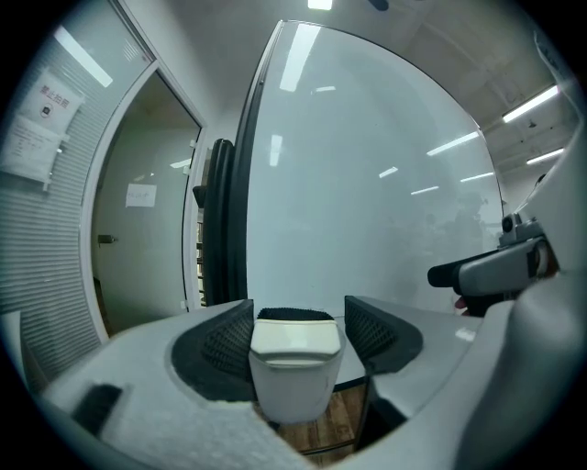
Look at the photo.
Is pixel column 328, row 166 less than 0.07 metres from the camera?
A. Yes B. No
B

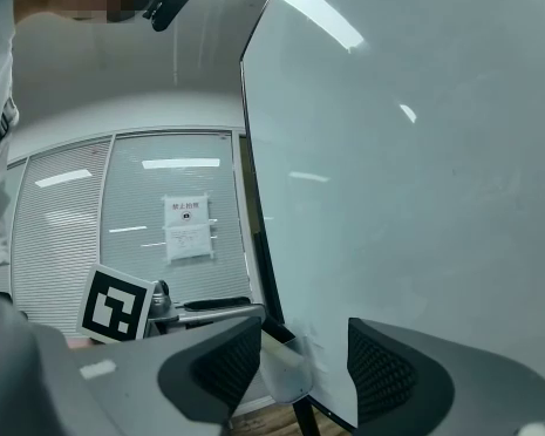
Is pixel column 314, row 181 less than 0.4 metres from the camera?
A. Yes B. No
A

